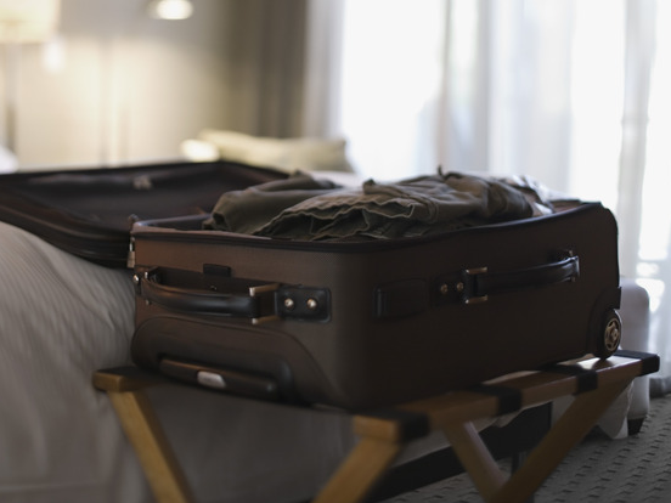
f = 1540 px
**Calculate the distance from the folded clothing seen at (375, 205) to the spot at pixel (464, 244).**
roughly 0.4 feet

**Quick one: depth of the open suitcase seen at (325, 288)?**
roughly 5.1 feet

**Calculate the distance from the spot at pixel (56, 65) to the luggage handle grip seen at (233, 297).**
roughly 8.2 feet

**Camera distance of the luggage handle grip seen at (233, 297)?**
roughly 5.3 feet

**What is the depth value of the pillow seen at (280, 151)?**
roughly 11.3 feet

